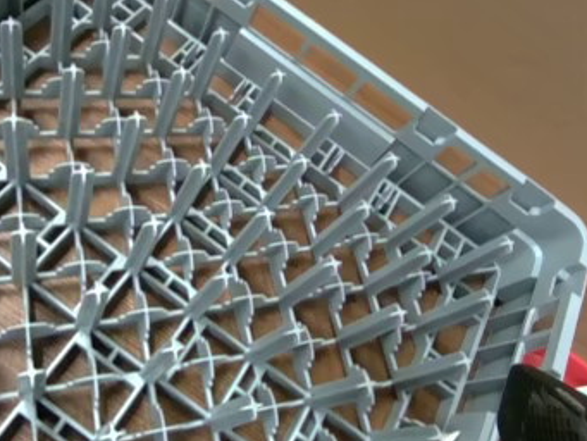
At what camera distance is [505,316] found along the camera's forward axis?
47.3 cm

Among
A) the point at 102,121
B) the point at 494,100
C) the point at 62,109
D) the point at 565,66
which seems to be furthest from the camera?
the point at 494,100

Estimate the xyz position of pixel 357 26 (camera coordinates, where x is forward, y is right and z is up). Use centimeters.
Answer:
(56.7, 6.3, 19.6)

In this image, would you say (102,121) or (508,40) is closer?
(102,121)

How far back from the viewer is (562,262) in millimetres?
463

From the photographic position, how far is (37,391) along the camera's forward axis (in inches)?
13.19

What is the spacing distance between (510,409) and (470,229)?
0.437 m

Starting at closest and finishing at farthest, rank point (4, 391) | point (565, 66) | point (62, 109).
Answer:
point (4, 391) → point (62, 109) → point (565, 66)

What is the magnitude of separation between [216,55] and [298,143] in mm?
120

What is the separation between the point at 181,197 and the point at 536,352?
0.282 meters

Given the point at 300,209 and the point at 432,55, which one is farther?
the point at 432,55

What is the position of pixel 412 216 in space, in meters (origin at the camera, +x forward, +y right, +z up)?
(0.513, 0.104, 0.004)

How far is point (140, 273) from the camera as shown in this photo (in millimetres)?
395

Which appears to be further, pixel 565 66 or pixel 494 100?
pixel 494 100

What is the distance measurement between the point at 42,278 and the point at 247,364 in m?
0.154

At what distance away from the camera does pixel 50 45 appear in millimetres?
428

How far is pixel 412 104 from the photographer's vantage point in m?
0.447

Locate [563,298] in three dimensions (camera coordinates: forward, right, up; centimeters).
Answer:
(42.7, 19.3, -5.6)

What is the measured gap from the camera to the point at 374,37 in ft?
1.857

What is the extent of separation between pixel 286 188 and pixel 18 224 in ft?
0.653

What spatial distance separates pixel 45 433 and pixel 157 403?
7.1 centimetres

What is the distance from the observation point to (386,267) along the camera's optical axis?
45.6 cm

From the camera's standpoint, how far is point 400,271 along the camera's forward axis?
45.2 centimetres
